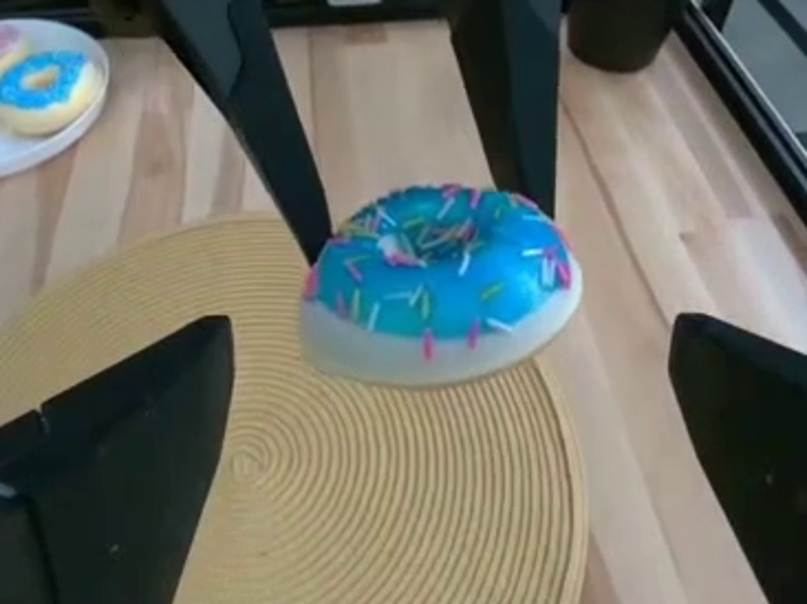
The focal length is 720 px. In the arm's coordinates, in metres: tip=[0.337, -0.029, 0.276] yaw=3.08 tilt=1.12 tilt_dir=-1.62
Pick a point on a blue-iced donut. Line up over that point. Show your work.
Blue-iced donut: pixel (442, 292)
Going straight down, the gripper lands at: (472, 352)
Error right in the picture ≈ -0.004 m
Error up in the picture ≈ 0.005 m
Picture right, in the arm's axes = (cos(yaw), sin(yaw)) = (cos(3.08), sin(3.08)) = (-0.998, 0.062)
Picture up, in the arm's axes = (-sin(yaw), cos(yaw)) = (-0.062, -0.998)
Move = error right · picture right + error up · picture up = -0.004 · (-0.998, 0.062) + 0.005 · (-0.062, -0.998) = (0.004, -0.005) m
Goal = tip + move = (0.337, -0.029) + (0.004, -0.005) = (0.341, -0.034) m
Distance to move = √(0.004² + (-0.005)²) = 0.006 m
Lined up before moving (within 0.02 m)? 0.006 < 0.02, so yes
